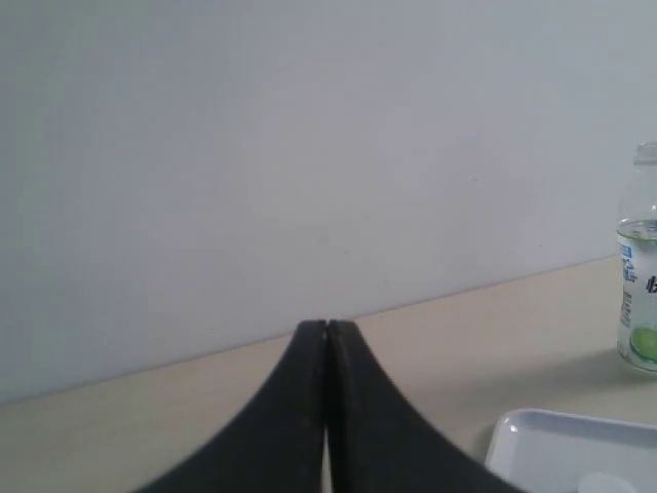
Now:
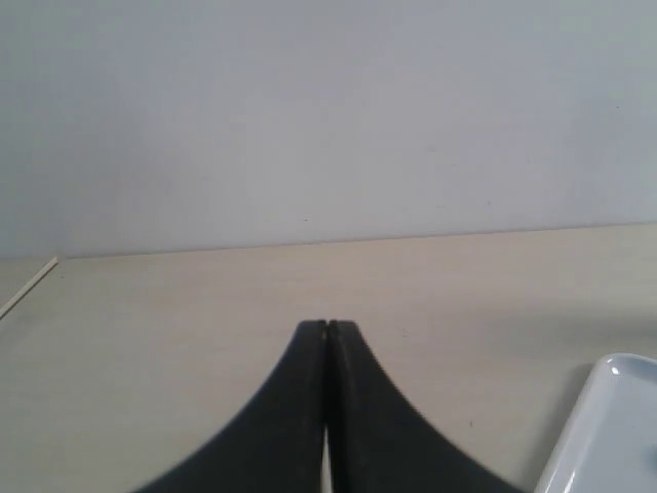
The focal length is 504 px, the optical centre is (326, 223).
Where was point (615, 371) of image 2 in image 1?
[513, 429]
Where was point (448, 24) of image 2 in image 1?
[317, 130]
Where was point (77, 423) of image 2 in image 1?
out of view
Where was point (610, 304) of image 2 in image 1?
[504, 362]
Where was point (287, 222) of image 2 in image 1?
[194, 333]
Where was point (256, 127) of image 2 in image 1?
[148, 244]
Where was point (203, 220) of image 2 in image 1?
[103, 346]
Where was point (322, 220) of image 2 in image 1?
[230, 324]
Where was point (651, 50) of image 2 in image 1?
[492, 132]
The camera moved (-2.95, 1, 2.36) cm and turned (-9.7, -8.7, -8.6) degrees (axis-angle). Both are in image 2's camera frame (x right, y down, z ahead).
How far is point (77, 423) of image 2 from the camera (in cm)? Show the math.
In image 1: out of view, so can't triangulate
Depth by eye: about 41.3 cm
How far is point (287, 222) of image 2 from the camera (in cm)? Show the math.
In image 1: (194, 333)
Lens distortion: small
Corrected for the turn = (194, 333) rotated by (9.7, 8.7, 8.6) degrees = (267, 230)
Shift in x = 267 - 287 = -20 px
Pixels from centre = 267 - 326 = -59 px
Depth = (focal length * move right - pixels from centre * move ahead) / shift = (504 * (-2.95) - (-59) * 2.36) / (-20) = (-1486.8 - (-139.24)) / (-20) = -1347.56 / (-20) = 67.4 cm
